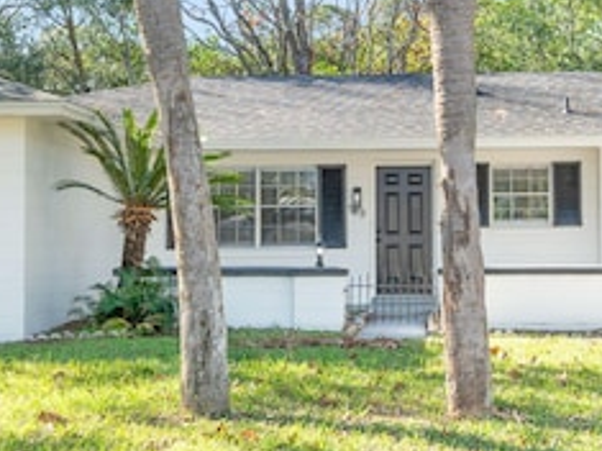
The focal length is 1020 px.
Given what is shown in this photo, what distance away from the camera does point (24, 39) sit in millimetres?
27436

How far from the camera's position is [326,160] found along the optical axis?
50.2 feet

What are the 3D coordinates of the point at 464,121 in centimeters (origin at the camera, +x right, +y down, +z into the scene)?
(116, -74, 722)

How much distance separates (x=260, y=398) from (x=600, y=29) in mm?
25186

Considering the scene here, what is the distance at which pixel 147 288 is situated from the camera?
12739 millimetres

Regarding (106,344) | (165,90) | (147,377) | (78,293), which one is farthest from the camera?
(78,293)

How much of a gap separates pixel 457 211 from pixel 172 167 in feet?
6.67

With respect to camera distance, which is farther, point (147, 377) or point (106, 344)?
point (106, 344)

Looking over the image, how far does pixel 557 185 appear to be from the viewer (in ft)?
50.3

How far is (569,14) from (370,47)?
23.2ft

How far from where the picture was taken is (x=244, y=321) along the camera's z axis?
43.8ft

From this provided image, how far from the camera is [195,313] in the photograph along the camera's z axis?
286 inches

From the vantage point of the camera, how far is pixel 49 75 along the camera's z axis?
27.8 metres

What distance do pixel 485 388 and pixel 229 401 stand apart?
1.82 metres

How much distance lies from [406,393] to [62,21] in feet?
71.9

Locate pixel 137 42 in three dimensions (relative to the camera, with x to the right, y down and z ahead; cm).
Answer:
(-446, -498, 2740)

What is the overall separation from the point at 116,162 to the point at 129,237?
0.96 m

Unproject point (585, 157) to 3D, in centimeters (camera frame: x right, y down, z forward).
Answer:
(422, -102, 1523)

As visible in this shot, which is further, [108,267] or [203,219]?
[108,267]

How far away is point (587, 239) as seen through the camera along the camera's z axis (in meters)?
15.3

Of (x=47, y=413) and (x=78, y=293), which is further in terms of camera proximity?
(x=78, y=293)

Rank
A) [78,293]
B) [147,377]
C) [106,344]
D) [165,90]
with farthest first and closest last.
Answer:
[78,293], [106,344], [147,377], [165,90]

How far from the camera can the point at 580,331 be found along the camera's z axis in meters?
13.0
